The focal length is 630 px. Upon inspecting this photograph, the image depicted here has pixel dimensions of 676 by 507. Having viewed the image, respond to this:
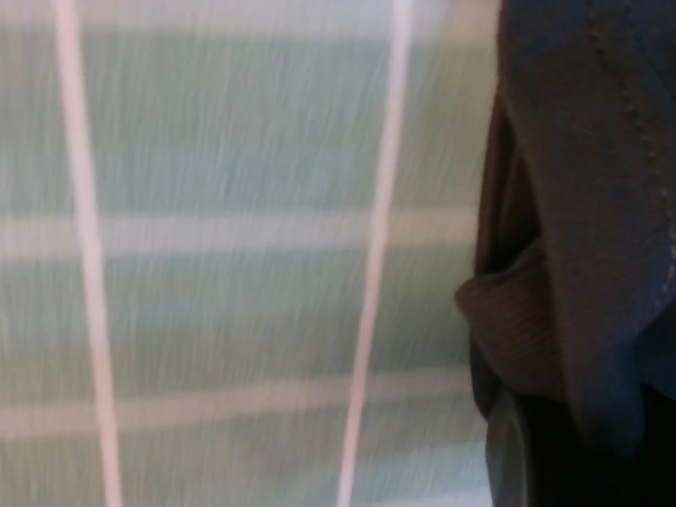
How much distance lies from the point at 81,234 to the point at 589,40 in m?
0.084

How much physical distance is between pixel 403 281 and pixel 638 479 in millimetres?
48

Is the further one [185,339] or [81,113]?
[185,339]

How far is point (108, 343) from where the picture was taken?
4.19 inches

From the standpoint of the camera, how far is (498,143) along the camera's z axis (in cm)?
10.8

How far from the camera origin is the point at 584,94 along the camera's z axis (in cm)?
10.0

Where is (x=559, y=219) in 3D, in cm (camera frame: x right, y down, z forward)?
(3.3, -0.5, 9.7)

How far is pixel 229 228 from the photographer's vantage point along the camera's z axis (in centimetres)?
10.4

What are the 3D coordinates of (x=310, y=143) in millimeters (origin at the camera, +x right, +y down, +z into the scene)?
(-4, -18, 101)

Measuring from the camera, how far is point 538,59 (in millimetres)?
101

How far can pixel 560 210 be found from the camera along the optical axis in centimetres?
9.7

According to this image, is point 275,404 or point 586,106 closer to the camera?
point 586,106

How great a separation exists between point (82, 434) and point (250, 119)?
64mm

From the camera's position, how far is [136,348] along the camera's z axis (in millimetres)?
108

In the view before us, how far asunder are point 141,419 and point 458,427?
0.067 m

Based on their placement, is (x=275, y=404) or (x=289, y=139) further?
(x=275, y=404)

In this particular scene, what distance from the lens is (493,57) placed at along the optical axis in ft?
0.339

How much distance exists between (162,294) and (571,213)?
0.066m

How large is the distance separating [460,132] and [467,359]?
4.8cm

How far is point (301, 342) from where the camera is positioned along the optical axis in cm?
11.8

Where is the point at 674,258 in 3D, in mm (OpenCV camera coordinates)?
(50, 1, 98)
